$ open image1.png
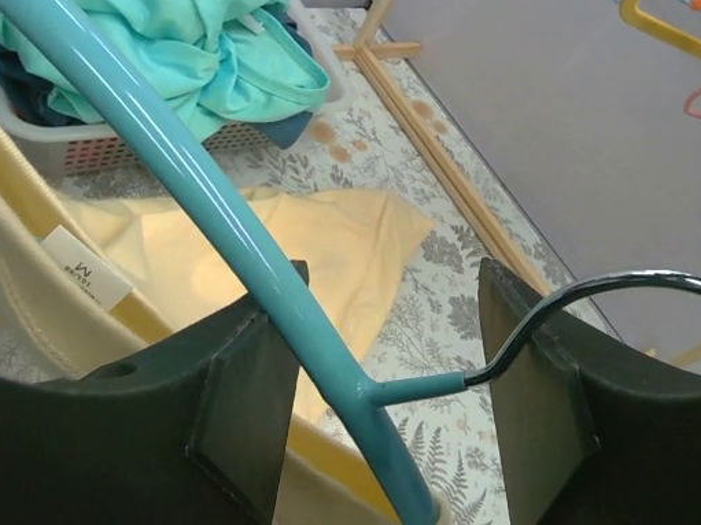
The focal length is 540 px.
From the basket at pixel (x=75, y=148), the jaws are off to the right as seen in the photo.
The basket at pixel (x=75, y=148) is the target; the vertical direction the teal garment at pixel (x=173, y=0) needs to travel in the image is down.
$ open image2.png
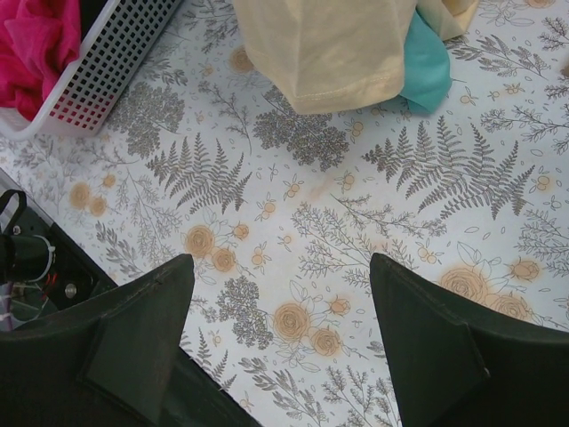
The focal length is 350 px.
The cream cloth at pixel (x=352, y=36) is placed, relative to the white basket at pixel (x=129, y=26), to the right in this shot.
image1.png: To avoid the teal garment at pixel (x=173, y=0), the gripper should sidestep right.
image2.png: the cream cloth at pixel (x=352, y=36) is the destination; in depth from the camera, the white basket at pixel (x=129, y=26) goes closer
